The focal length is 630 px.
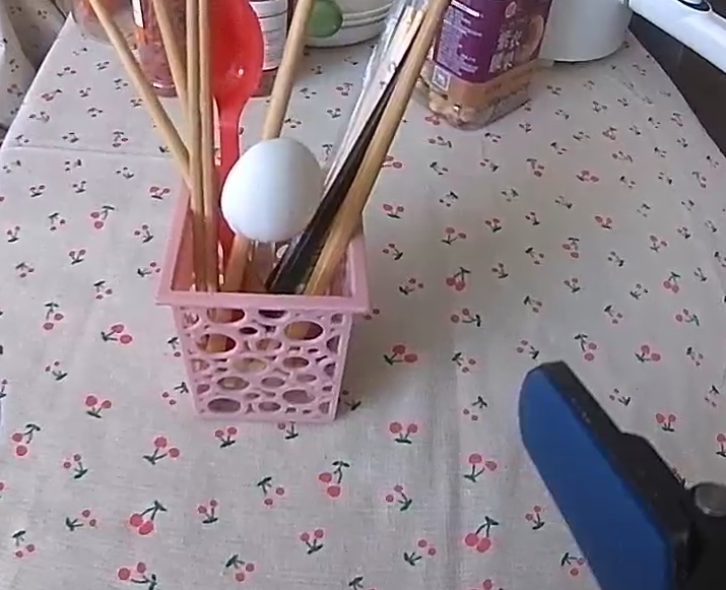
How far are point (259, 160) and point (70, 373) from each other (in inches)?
7.04

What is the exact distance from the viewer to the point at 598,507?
8.9 cm

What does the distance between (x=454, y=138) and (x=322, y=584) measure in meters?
0.317

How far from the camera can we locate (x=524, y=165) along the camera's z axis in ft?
1.426

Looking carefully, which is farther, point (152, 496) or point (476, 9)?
point (476, 9)

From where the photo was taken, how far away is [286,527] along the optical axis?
0.264m

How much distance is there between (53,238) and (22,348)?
0.264ft

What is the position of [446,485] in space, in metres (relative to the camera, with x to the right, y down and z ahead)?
(0.041, 0.090, 0.284)

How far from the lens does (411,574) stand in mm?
256

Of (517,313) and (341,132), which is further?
(341,132)

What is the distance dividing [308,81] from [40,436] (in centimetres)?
33.1

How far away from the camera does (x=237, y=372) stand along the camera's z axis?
26.0 centimetres

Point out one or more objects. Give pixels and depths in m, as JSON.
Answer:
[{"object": "upright pink utensil basket", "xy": [266, 337], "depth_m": 0.241}]

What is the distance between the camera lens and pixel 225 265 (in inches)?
10.15

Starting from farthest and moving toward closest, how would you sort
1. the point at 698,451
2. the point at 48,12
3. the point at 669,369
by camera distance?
the point at 48,12
the point at 669,369
the point at 698,451

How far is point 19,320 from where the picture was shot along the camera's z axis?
309 mm

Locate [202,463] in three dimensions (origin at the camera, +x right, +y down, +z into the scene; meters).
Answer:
(-0.072, 0.080, 0.278)

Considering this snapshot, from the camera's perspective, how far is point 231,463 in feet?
0.917
